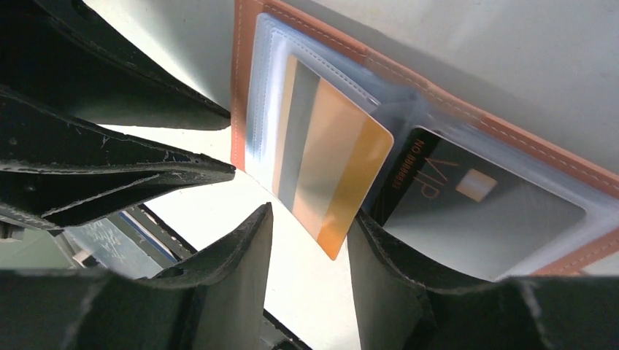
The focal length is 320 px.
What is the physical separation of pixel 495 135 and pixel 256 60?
0.098m

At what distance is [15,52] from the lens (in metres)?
0.108

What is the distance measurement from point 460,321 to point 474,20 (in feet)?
0.279

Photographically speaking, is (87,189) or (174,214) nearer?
(87,189)

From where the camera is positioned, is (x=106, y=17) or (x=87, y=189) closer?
(x=87, y=189)

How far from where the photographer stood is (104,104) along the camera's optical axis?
14.0cm

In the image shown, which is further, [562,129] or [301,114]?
[301,114]

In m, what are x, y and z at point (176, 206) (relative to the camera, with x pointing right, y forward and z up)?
(-0.128, 0.296, -0.030)

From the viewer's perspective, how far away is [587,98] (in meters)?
0.087

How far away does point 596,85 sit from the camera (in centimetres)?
8.5

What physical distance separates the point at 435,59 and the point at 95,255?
83.9cm

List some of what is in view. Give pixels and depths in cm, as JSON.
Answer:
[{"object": "black VIP card", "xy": [468, 196], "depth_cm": 11.9}]

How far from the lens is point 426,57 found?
10.4 cm

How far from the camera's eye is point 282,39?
0.122m

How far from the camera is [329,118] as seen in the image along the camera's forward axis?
12.1cm

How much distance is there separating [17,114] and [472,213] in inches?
5.91

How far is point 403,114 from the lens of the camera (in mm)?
112

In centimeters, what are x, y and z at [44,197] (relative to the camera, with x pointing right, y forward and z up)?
(-10.2, 11.8, -0.8)
